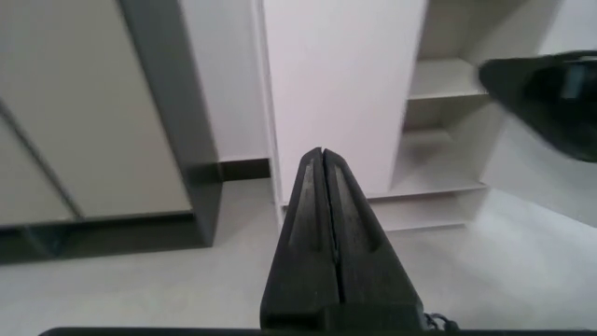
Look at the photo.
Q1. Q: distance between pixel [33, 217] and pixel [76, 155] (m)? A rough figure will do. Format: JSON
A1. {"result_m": 0.20}

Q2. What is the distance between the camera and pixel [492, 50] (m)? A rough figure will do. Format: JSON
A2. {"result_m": 0.59}

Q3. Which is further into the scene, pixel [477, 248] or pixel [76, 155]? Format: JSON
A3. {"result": "pixel [477, 248]"}

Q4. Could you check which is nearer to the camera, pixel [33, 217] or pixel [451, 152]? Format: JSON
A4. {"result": "pixel [33, 217]"}

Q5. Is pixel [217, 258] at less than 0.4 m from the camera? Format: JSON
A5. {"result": false}

